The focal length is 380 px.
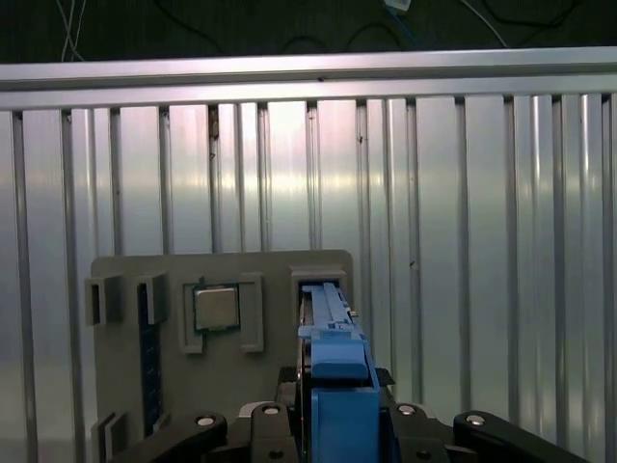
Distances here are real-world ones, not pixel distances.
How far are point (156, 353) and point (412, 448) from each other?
25.3 cm

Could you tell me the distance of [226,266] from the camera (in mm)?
301

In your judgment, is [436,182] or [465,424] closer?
[465,424]

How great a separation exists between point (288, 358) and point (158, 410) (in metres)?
0.109

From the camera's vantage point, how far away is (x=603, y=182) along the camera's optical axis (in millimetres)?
312

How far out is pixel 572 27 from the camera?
44.95 inches

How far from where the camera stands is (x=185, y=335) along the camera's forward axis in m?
0.294

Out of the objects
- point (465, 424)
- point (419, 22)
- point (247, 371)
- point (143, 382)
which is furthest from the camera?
point (419, 22)

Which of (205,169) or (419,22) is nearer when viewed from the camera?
(205,169)

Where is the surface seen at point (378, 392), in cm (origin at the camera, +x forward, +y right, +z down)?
(12.0, 2.2, 4.9)

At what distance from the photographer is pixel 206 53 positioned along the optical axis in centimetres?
113.0

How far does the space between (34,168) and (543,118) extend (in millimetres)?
417

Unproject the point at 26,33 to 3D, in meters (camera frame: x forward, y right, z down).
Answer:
(1.140, -0.846, -0.615)

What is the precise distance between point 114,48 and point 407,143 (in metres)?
1.163

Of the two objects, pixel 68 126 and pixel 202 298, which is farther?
pixel 68 126

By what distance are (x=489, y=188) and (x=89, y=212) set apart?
326mm

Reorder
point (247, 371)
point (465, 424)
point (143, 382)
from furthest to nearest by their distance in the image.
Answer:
point (247, 371) > point (143, 382) > point (465, 424)

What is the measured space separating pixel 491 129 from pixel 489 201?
58 mm

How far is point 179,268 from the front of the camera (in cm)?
30.1

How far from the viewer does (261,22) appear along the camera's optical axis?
1.127 meters

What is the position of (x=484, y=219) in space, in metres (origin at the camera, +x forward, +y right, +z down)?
(0.310, 0.144, -0.014)

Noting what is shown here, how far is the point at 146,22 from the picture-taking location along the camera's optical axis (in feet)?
3.708

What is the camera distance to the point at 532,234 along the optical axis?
31.0cm
